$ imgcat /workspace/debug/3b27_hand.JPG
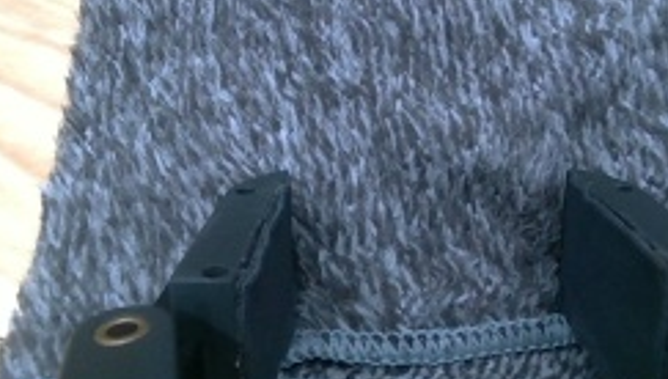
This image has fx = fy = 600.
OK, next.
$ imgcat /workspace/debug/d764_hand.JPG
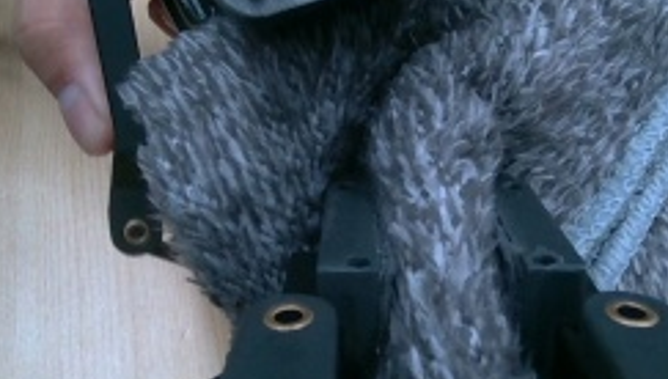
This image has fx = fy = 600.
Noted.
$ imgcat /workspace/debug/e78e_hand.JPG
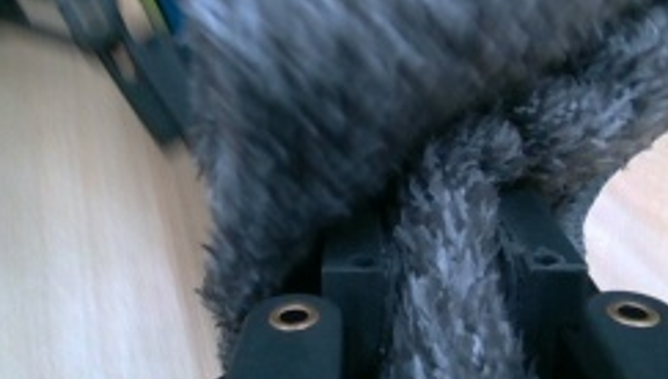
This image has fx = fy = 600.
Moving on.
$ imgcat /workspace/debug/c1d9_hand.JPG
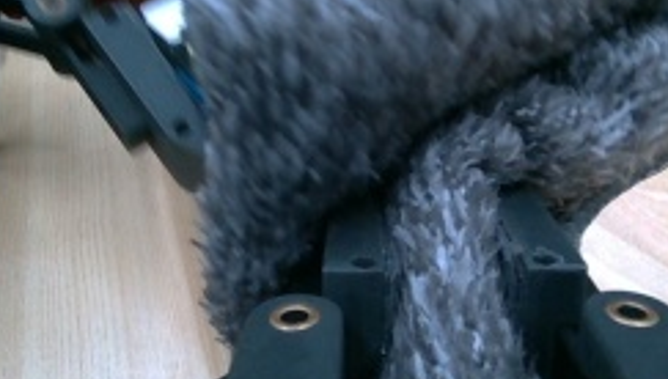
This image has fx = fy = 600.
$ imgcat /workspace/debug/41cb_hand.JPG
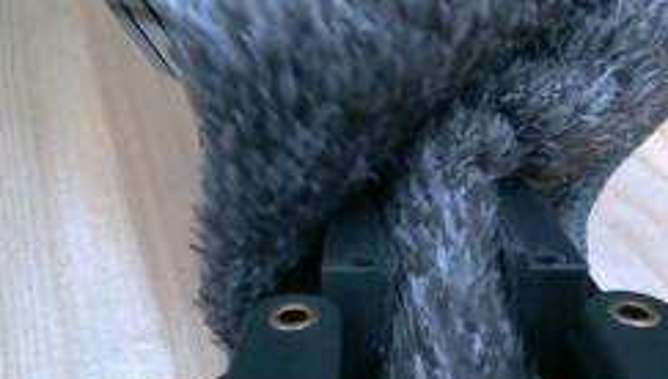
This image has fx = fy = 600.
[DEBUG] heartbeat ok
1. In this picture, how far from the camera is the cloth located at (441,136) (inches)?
Its depth is about 3.4 inches.
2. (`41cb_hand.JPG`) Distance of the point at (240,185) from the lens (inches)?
About 3.2 inches from the camera.
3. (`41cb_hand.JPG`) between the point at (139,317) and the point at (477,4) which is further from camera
The point at (139,317).
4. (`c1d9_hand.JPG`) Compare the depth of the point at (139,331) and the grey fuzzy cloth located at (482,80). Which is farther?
The point at (139,331), I'd say.
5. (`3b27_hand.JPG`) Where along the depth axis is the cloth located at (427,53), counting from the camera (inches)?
About 4.6 inches from the camera.
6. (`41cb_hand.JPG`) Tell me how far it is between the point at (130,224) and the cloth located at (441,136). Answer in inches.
Close to 5.3 inches.
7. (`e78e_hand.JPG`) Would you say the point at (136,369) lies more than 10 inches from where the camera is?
No.
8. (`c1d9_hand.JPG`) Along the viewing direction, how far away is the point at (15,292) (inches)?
The point at (15,292) sits about 9.5 inches away.
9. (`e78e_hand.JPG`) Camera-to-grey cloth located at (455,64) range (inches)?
Maybe 3.0 inches.
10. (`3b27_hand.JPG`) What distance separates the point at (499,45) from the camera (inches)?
The depth is 4.6 inches.
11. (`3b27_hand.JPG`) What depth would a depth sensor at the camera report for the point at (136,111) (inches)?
The point at (136,111) sits about 4.4 inches away.
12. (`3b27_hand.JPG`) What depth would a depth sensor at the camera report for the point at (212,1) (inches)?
It's about 5.1 inches away.
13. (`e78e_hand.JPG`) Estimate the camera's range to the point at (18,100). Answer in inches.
Maybe 10.5 inches.
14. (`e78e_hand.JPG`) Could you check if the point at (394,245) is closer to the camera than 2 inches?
No.
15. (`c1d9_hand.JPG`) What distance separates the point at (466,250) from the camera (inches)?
The camera is 3.1 inches from the point at (466,250).
